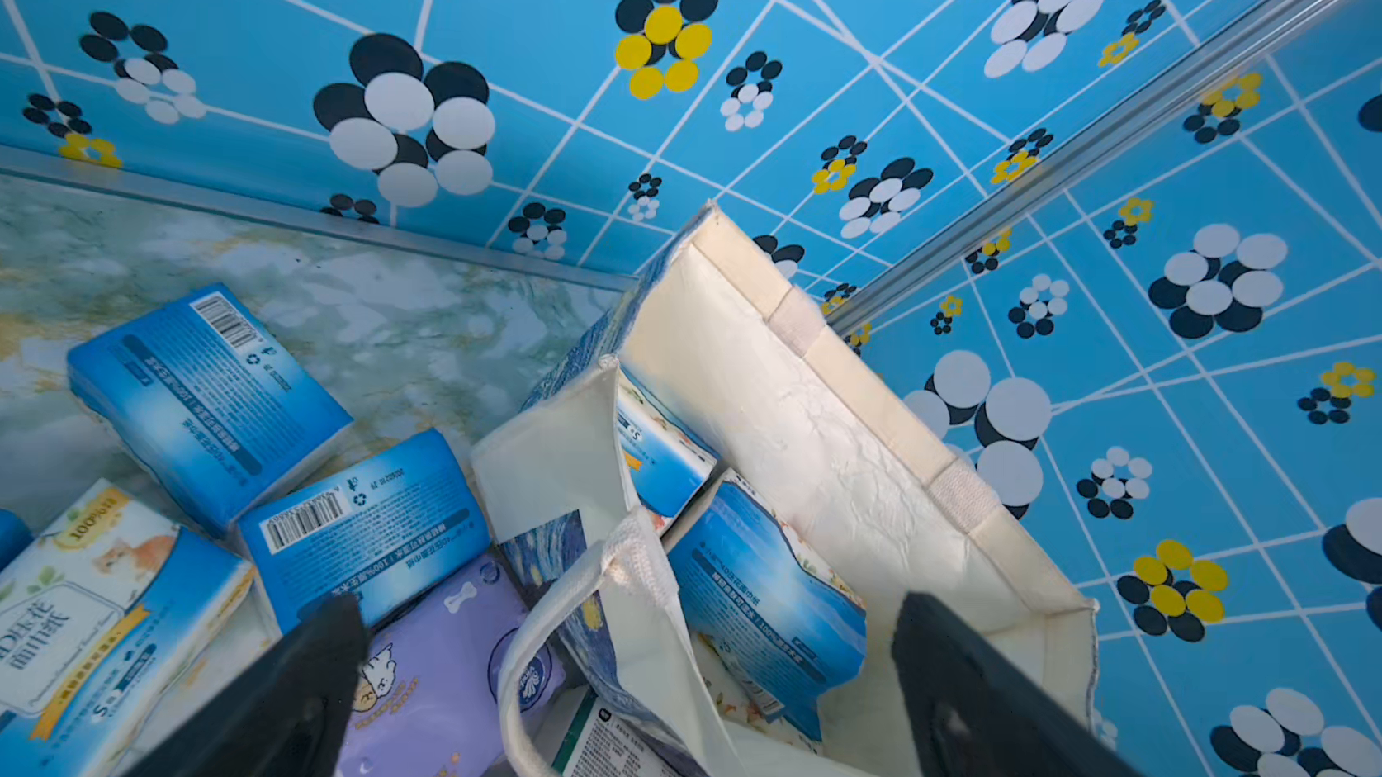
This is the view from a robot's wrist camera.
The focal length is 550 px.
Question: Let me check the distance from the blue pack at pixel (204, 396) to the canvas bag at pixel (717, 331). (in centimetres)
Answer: 33.3

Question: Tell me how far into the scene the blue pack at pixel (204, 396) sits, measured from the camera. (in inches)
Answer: 13.5

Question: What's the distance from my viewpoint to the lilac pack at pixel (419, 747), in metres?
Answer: 0.324

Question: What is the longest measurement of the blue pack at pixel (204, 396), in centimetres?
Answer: 13.6

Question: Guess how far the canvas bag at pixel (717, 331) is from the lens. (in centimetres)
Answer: 39.3

